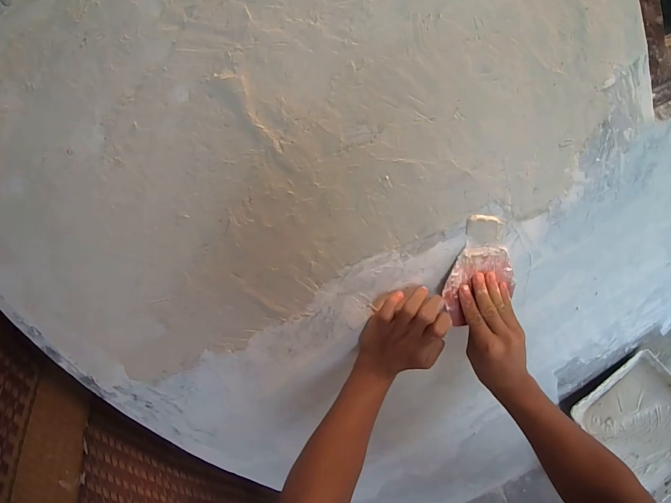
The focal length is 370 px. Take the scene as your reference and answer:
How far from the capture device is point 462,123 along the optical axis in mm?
324

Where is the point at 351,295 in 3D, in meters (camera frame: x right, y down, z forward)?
(0.018, 0.051, 0.431)

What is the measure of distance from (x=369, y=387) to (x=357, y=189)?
0.750ft

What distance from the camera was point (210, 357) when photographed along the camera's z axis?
45.6 cm

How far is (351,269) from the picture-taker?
40.7 centimetres

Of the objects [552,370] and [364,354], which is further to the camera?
[552,370]

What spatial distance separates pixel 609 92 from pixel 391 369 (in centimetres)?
43.0

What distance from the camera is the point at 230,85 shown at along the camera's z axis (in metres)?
0.278

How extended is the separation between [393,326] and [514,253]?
179 millimetres

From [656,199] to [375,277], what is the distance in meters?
0.468

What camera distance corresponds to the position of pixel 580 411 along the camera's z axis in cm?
72.5

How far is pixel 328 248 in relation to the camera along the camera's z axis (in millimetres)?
387

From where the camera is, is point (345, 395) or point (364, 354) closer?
point (345, 395)

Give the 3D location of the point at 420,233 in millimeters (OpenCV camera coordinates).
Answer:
(92, -20, 393)

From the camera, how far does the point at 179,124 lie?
0.952ft

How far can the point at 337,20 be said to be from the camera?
26.0cm

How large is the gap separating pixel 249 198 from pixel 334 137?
3.80 inches

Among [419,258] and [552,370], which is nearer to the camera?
[419,258]

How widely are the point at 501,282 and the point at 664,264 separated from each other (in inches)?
18.09

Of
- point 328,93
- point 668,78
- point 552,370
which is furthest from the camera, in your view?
point 552,370

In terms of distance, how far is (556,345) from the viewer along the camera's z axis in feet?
1.943

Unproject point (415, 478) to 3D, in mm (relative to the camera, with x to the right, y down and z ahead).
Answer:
(182, 613, 850)

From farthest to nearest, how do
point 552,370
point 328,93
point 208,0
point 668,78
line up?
point 552,370 → point 668,78 → point 328,93 → point 208,0
